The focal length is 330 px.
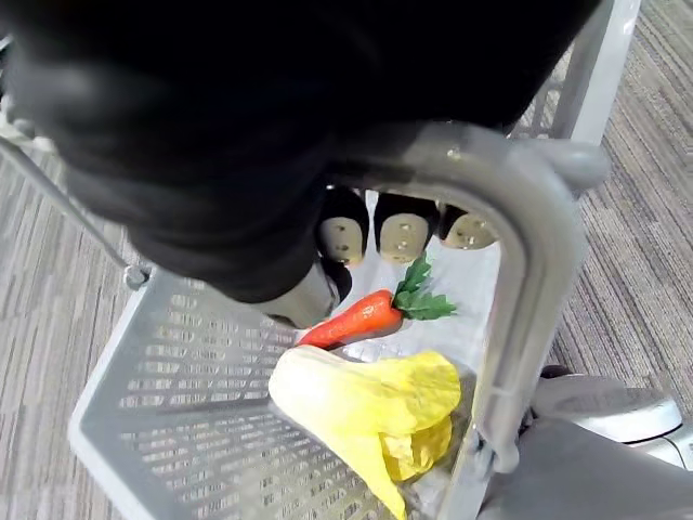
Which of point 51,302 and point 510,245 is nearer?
point 510,245

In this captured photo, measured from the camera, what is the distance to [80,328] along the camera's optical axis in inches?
33.67

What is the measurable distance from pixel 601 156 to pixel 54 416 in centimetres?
113.0

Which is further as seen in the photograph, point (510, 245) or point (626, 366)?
point (626, 366)

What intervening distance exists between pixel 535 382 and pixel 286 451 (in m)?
0.280

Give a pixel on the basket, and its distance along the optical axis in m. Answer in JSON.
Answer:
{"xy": [174, 369], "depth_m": 0.294}

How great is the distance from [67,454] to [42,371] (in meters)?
0.246

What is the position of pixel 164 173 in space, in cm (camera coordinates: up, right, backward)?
(1.5, -2.6, -5.0)

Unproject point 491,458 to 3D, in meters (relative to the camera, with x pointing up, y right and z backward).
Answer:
(-0.080, 0.066, -0.140)

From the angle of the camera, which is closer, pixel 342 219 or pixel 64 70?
pixel 64 70

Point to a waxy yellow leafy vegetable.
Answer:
(369, 406)

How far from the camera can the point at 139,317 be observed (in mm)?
263

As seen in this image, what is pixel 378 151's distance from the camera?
63 mm

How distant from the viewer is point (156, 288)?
10.75 inches

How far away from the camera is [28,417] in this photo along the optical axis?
0.836 metres

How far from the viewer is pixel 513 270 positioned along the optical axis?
0.242 ft

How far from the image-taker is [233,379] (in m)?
0.346

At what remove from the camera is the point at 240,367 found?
0.353m

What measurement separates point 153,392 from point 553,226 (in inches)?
12.38
